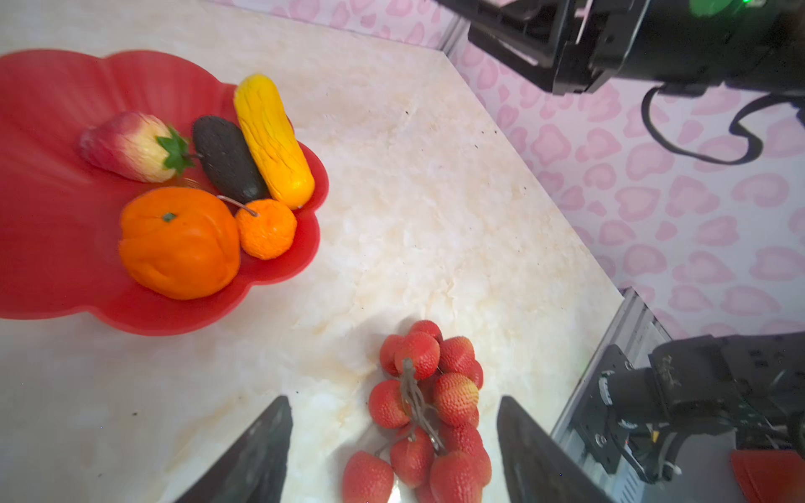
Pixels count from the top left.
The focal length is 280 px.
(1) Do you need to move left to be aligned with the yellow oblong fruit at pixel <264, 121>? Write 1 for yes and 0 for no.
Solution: 1
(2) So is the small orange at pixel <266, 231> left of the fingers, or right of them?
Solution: left
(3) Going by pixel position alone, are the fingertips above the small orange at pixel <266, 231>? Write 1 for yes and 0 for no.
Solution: 0
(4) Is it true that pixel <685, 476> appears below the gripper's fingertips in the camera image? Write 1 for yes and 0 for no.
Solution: 1
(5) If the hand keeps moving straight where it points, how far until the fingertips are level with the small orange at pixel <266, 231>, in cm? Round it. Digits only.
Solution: 16
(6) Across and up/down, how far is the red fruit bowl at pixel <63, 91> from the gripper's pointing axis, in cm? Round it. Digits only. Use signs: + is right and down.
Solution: -26, -9
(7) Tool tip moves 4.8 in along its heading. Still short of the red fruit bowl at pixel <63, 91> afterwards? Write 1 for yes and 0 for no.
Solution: 1
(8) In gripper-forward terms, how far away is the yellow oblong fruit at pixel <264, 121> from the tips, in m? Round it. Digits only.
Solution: 0.22
